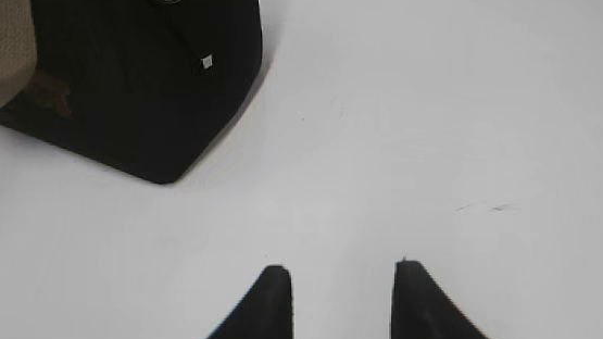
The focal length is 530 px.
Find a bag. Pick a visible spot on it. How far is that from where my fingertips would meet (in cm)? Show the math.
Where the fingertips would meet: pixel (344, 307), depth ≈ 12.1 cm
Bag: pixel (140, 64), depth ≈ 33.7 cm
Forward = object depth - fingertip depth = 33.7 - 12.1 = 21.6 cm
Right of the fingertips ≈ -13.0 cm
Down from the fingertips ≈ -10.8 cm
Distance = √(forward² + right² + down²) = √(21.6² + (-13.0)² + (-10.8)²) = 27.4 cm
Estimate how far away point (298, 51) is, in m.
0.496
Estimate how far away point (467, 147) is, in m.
0.442
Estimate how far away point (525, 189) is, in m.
0.421
